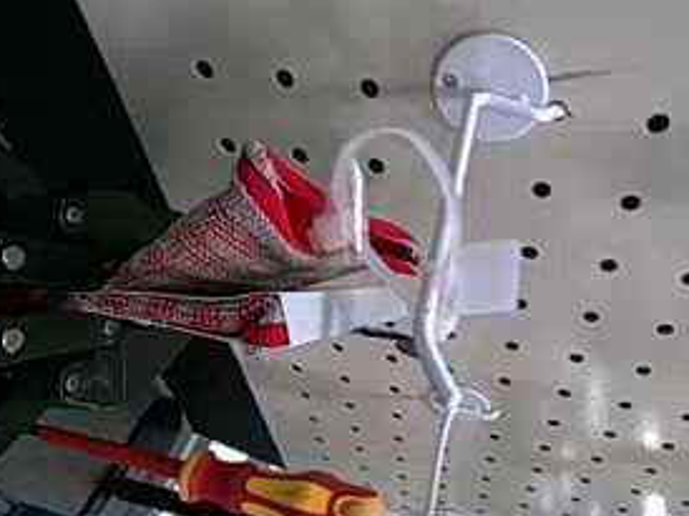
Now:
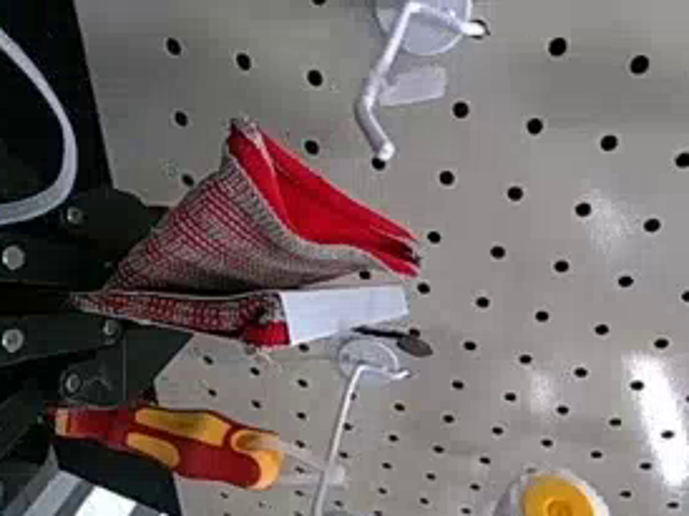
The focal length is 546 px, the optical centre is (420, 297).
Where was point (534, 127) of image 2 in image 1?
[630, 203]
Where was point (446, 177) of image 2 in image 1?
[528, 251]
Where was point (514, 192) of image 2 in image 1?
[608, 264]
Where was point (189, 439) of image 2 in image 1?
[296, 509]
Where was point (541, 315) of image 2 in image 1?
[642, 370]
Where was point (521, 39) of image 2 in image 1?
[610, 117]
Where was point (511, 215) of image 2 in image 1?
[606, 283]
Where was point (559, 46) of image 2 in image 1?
[660, 122]
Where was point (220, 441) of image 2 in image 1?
[324, 510]
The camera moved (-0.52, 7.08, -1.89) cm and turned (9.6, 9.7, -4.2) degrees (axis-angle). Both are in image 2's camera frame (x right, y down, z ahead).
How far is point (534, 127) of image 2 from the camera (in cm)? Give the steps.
In image 1: (630, 203)
Lens distortion: small
Without the rotation = (630, 203) rotated by (-9.6, -9.7, 4.2) degrees = (530, 309)
Shift in y = 309 − 127 = 182 px
Pixels from centre = 309 − 297 = 12 px
Depth = (focal length × move down − pixels from centre × move ahead) / shift = (546 × 7.08 − 12 × (-1.89)) / 182 = (3865.68 − (-22.68)) / 182 = 3888.36 / 182 = 21.4 cm
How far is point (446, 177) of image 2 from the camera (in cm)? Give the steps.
In image 1: (528, 251)
Lens distortion: small
Without the rotation = (528, 251) rotated by (-9.6, -9.7, 4.2) degrees = (434, 347)
Shift in y = 347 − 177 = 170 px
Pixels from centre = 347 − 297 = 50 px
Depth = (focal length × move down − pixels from centre × move ahead) / shift = (546 × 7.08 − 50 × (-1.89)) / 170 = (3865.68 − (-94.5)) / 170 = 3960.18 / 170 = 23.3 cm
